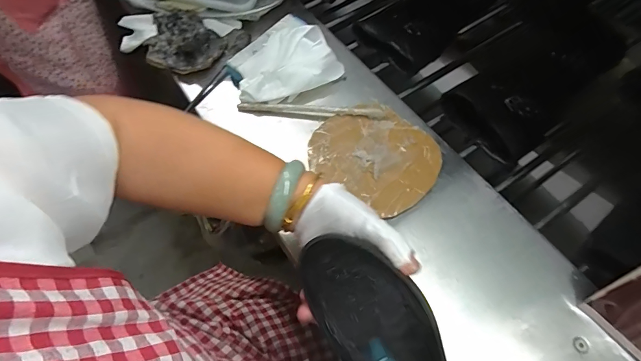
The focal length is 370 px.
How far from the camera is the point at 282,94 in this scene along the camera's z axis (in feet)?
1.663

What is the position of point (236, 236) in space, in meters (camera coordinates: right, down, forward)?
(-0.185, 0.122, 0.822)

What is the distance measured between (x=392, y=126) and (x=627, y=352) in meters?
0.336

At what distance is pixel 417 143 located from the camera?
1.545 feet

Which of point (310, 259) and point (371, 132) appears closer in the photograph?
point (310, 259)

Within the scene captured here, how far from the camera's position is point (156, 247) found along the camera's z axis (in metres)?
1.210

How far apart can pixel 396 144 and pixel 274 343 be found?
0.984 feet

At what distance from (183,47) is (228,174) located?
307mm

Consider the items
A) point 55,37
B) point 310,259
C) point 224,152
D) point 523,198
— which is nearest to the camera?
point 310,259

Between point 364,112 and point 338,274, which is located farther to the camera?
point 364,112

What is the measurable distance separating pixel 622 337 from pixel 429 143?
27.4 centimetres

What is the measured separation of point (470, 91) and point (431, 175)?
134 mm

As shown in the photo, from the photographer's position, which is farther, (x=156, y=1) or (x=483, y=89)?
(x=156, y=1)

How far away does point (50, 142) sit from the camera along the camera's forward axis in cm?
24.6

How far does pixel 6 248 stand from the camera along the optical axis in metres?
0.175

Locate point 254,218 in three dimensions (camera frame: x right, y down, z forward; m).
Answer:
(-0.059, 0.034, 0.335)

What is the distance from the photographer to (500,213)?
1.422 feet

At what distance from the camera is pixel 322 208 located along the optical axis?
1.021ft

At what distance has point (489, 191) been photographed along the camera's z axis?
44.8 cm

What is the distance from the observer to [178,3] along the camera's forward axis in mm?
587

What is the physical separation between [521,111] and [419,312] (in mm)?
344

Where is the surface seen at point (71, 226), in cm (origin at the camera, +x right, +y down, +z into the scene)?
(-16.4, 3.0, 24.7)

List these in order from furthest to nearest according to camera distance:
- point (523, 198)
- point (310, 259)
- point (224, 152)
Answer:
point (523, 198) > point (224, 152) > point (310, 259)
